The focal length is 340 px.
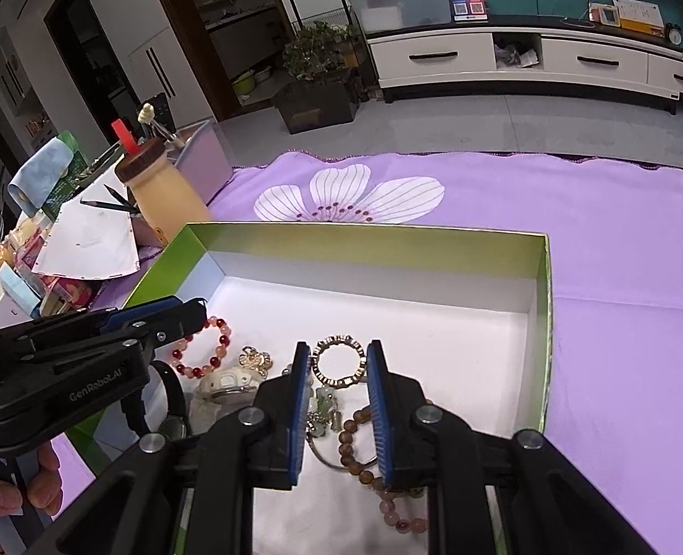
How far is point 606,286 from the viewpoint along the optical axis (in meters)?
0.192

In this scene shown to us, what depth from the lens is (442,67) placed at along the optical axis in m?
1.335

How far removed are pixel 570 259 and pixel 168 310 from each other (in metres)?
0.280

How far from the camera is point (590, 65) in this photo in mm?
1002

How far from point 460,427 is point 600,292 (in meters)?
0.201

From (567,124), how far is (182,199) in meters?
1.495

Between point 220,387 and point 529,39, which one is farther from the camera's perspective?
point 529,39

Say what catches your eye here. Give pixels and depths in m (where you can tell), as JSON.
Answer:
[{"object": "brown beads", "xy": [354, 438], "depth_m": 0.185}, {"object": "gold ring bracelet", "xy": [338, 361]}]

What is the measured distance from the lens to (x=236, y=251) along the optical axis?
10.74 inches

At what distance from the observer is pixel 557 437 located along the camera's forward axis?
146 millimetres

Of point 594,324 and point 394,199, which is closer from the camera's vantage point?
point 594,324

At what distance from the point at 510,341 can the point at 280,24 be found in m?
4.013

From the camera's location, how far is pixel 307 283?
0.885ft

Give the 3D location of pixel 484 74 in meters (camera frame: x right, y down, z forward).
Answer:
(0.689, -0.967, 1.286)

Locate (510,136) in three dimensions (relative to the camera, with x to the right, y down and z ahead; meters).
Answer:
(0.683, -0.564, 1.141)

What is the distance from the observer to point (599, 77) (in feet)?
3.355

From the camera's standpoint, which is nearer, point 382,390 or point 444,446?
point 444,446

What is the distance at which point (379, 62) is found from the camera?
1.414 m
